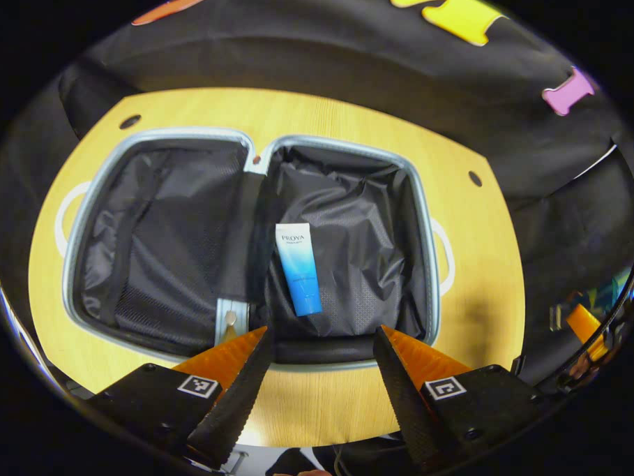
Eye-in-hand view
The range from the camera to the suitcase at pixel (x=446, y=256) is 13.5 inches.
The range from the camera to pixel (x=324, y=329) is 9.6 inches.
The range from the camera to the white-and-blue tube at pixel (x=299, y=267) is 9.7 inches.
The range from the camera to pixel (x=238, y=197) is 8.8 inches.
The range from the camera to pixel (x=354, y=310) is 10.1 inches.
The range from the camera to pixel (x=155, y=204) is 9.2 inches.
